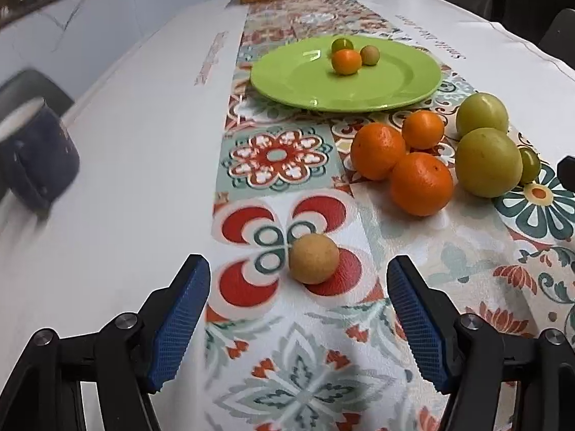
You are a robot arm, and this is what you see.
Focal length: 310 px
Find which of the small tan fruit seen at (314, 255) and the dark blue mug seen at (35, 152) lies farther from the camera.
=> dark blue mug
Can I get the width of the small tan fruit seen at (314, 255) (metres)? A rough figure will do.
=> 0.03
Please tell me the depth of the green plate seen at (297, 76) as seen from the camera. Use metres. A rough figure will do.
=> 0.35
